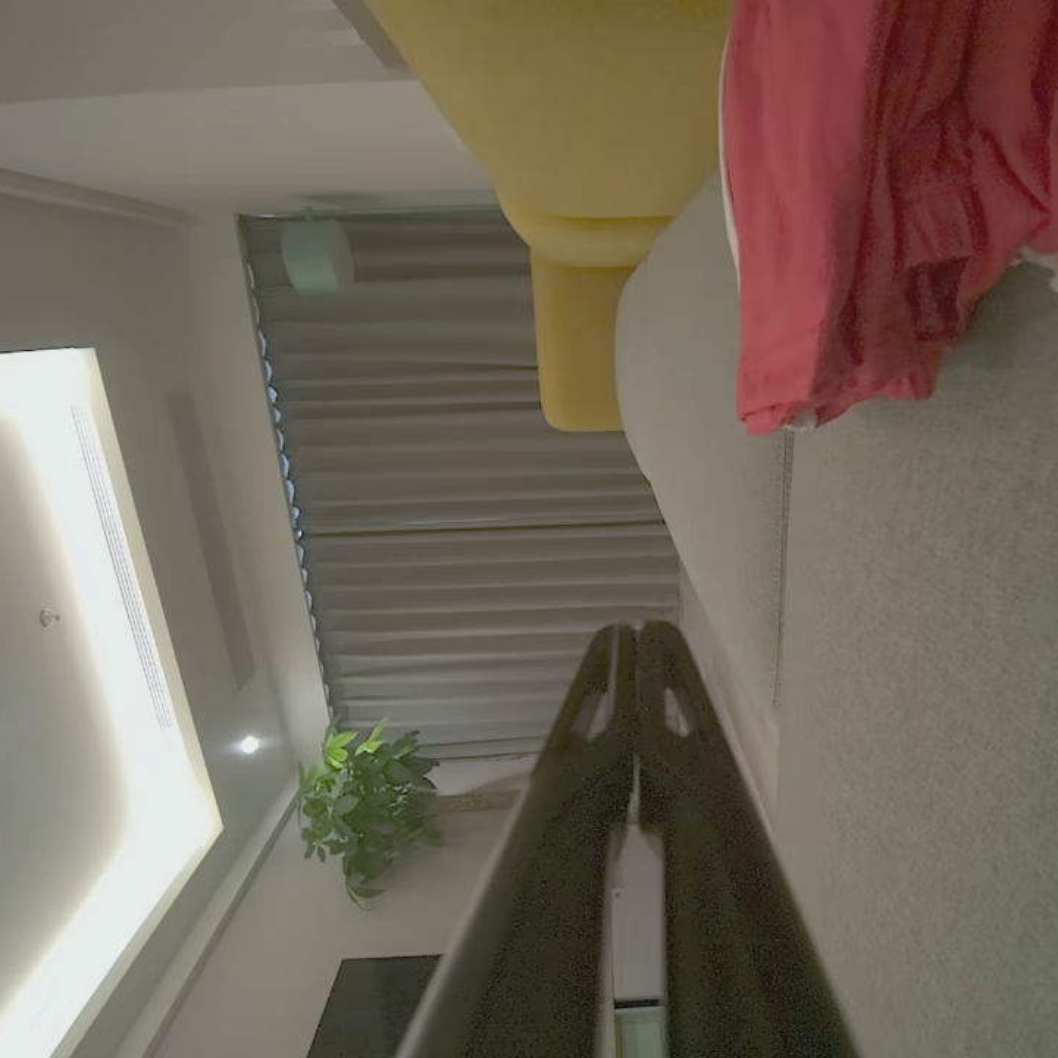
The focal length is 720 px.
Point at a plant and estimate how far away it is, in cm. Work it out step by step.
Position in the image: (365, 795)
Edges: (306, 852), (420, 757)
Apparent size = sqrt((420 - 306)^2 + (852 - 757)^2) = 148 px
Real size: about 69.0 cm
Distance = focal length * real size / apparent size = 720 * 69.0 / 148 = 335.7 cm
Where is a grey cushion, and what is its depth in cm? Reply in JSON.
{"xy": [717, 468], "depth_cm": 70.6}
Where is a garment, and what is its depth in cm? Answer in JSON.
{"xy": [945, 134], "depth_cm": 15.7}
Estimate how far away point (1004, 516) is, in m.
0.189
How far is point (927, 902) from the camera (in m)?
0.237
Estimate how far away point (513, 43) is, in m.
0.520
